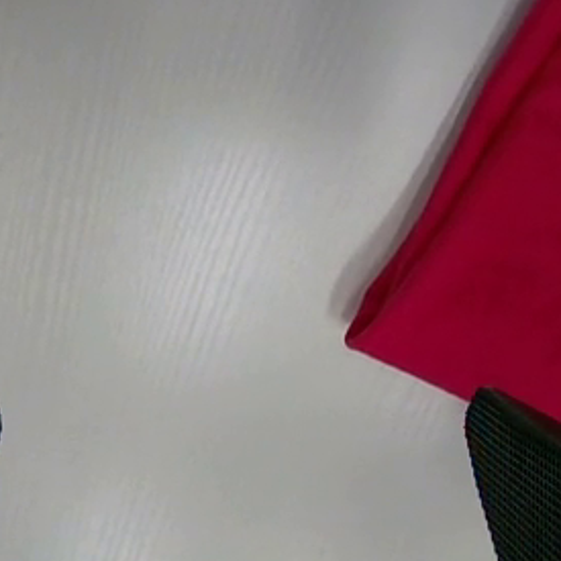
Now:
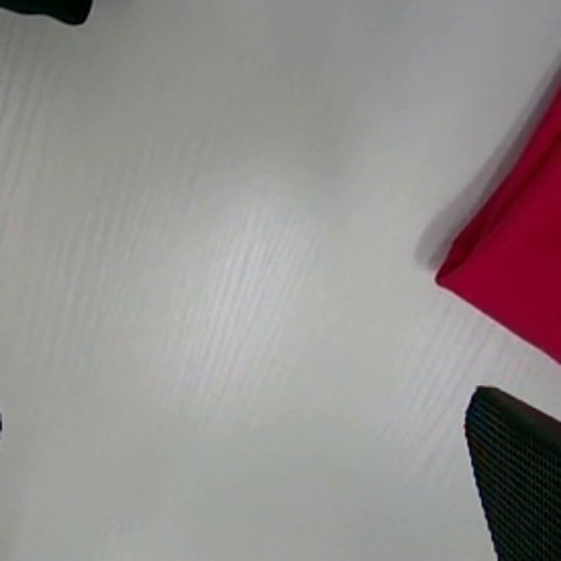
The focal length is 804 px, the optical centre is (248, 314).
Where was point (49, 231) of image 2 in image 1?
out of view
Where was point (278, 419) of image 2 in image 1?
[175, 470]
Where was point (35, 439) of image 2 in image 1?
out of view
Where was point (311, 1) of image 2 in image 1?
[163, 30]
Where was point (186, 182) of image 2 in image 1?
[45, 236]
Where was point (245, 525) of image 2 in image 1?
out of view
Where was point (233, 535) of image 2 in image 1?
out of view
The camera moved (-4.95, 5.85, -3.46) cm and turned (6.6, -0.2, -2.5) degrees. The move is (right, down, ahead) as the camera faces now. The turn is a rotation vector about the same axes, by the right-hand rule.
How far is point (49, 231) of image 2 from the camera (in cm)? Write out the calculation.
Match in image 1: out of view, so can't triangulate
Depth ≈ 34.7 cm
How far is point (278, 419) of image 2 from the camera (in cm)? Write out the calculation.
Match in image 1: (175, 470)
Lens distortion: small
Without the rotation = (175, 470) rotated by (-6.6, 0.2, 2.5) degrees = (167, 565)
Shift in y = 565 − 419 = 146 px
Pixels from centre = 565 − 314 = 251 px
Depth = (focal length × move down − pixels from centre × move ahead) ÷ shift = (804 × 5.85 − 251 × (-3.46)) ÷ 146 = (4703.4 − (-868.46)) ÷ 146 = 5571.86 ÷ 146 = 38.2 cm
